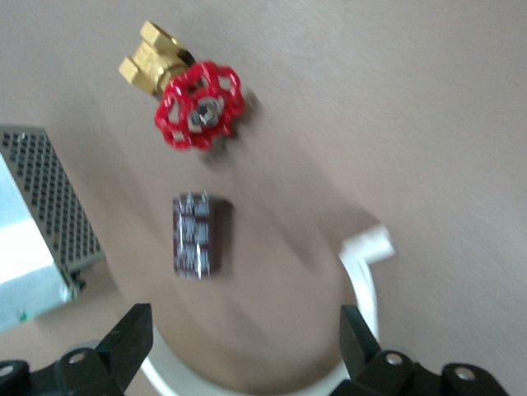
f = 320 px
width (the dark cylindrical capacitor) ... 29 millimeters.
sensor-to-dark cylindrical capacitor distance ... 183 millimeters.
the dark cylindrical capacitor long side ... 49 millimeters.
